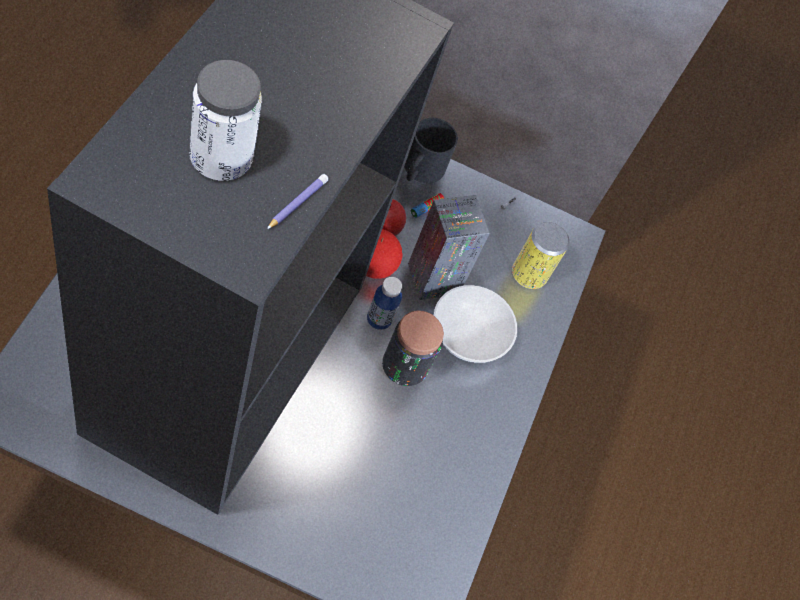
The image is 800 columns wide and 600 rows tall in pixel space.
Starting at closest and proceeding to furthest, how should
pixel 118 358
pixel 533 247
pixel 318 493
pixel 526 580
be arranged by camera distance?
pixel 118 358 → pixel 318 493 → pixel 533 247 → pixel 526 580

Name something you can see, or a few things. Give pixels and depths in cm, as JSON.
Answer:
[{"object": "jar", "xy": [413, 348], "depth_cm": 170.5}, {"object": "bowl", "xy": [476, 323], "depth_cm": 189.3}]

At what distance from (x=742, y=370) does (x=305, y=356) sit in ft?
5.118

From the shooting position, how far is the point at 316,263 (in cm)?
150.5

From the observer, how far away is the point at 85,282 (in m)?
1.242

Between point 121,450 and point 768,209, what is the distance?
7.293ft

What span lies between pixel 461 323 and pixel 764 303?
1.473 meters

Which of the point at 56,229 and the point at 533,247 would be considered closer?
the point at 56,229

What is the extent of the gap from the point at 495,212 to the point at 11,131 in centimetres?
144.5

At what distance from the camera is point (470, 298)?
1891 mm

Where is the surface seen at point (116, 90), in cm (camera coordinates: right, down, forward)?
(-75.1, -55.5, 296.8)

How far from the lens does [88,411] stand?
1563 mm

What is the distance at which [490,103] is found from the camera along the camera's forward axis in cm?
236.0

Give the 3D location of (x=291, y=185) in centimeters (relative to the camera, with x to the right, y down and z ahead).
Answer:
(-11.4, -12.0, 117.5)

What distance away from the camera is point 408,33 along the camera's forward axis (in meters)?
1.313

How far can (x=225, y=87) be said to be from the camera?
3.500 feet

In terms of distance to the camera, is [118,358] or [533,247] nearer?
[118,358]

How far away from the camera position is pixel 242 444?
169.3 centimetres
